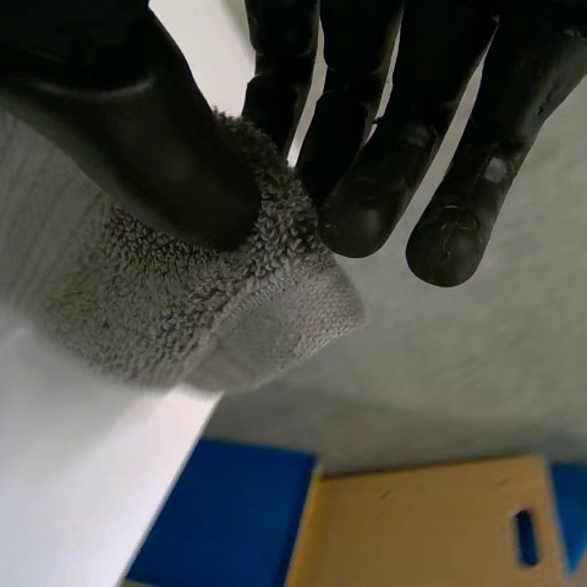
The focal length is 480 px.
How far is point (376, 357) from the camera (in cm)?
80.7
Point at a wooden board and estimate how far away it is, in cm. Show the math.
Pixel: (426, 526)
Edge pixels: (307, 521), (555, 521)
Size in the image = 555 − 307 = 248 px
True size ≈ 43.2 cm
Distance from the camera = focal length × true size / size in the image = 480 × 43.2 / 248 = 83.6 cm
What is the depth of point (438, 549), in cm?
78.8
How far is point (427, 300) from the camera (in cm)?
72.5
